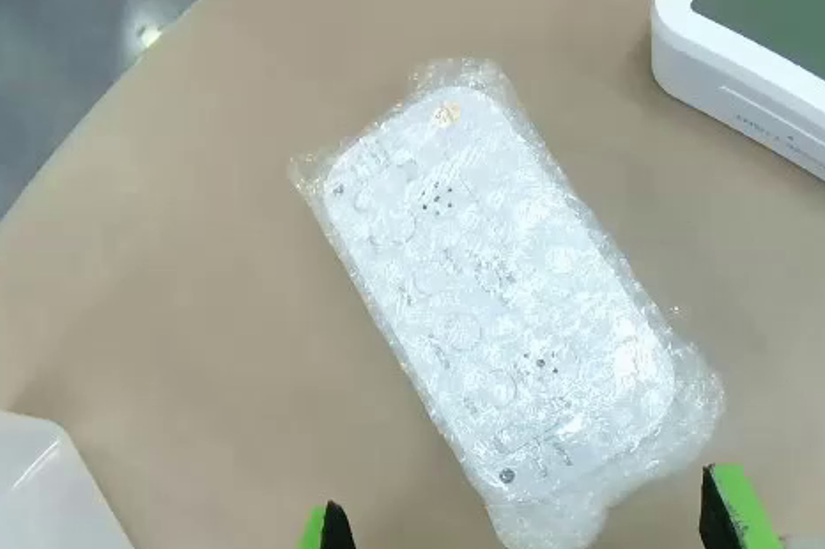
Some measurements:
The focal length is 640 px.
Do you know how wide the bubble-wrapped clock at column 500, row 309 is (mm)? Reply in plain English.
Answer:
The bubble-wrapped clock at column 500, row 309 measures 76mm across.
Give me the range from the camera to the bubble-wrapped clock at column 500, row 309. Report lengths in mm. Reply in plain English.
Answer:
The bubble-wrapped clock at column 500, row 309 appears at a camera distance of 198mm.
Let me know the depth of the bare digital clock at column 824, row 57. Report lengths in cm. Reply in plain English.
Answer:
Measured from the camera, the bare digital clock at column 824, row 57 is 19.5cm away.
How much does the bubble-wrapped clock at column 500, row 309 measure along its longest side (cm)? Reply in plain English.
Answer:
Tip to tip, the bubble-wrapped clock at column 500, row 309 measures about 15.1cm.
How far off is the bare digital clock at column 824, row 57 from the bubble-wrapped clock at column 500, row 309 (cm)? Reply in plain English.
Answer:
A straight line from the bubble-wrapped clock at column 500, row 309 to the bare digital clock at column 824, row 57 would be 14.7cm long.
